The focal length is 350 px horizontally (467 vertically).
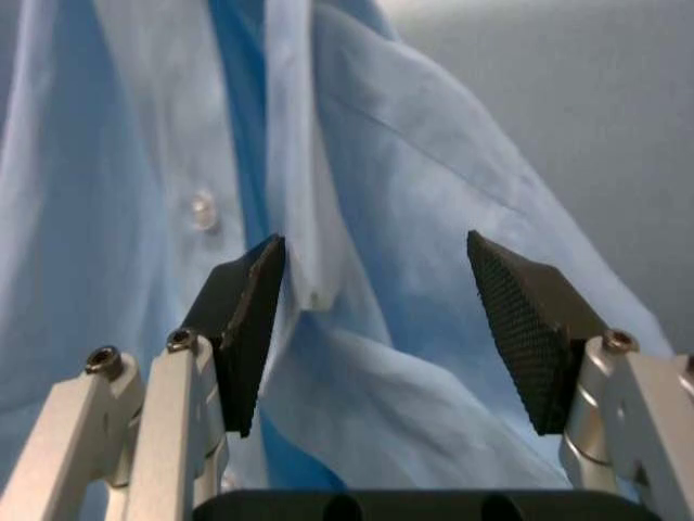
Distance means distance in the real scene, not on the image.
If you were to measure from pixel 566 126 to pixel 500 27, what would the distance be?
0.426ft

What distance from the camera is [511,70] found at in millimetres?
465

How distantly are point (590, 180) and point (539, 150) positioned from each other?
67mm

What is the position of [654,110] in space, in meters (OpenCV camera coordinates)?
(0.353, -0.129, 0.395)

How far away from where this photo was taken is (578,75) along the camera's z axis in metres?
0.427

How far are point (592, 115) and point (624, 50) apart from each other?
2.25 inches

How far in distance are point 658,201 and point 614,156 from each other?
0.203 ft

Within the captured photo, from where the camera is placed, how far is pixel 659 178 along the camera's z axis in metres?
0.407

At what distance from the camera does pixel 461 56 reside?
1.618 feet

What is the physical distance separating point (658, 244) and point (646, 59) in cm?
16.4

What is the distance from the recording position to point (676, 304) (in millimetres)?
432

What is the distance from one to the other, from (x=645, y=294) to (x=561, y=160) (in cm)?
16.6

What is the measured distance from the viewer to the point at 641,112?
40.1 centimetres

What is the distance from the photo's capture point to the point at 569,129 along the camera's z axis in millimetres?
445

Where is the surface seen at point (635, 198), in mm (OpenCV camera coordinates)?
(358, -59, 425)

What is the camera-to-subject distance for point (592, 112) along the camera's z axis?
42.8 cm

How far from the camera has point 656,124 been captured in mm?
397

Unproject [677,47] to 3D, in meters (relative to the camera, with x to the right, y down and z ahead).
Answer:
(0.358, -0.172, 0.374)
